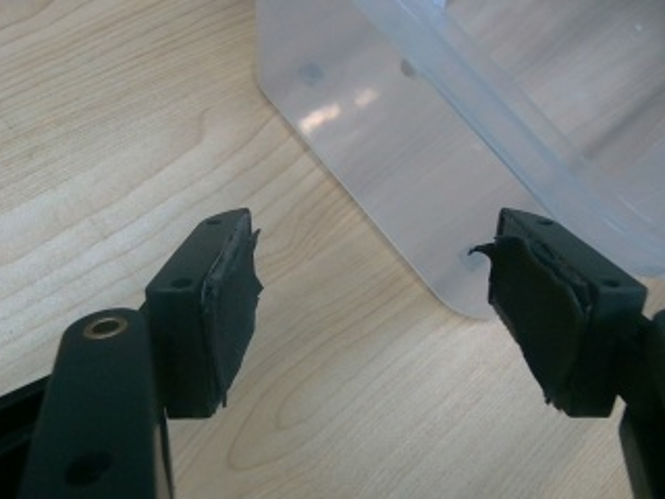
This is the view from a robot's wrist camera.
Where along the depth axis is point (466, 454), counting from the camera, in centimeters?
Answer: 17.9
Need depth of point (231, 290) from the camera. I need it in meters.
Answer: 0.088
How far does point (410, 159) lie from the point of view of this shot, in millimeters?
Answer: 220
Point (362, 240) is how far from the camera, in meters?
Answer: 0.202
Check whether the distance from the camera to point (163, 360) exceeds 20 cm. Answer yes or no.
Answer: no
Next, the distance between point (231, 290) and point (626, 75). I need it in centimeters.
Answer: 29.2
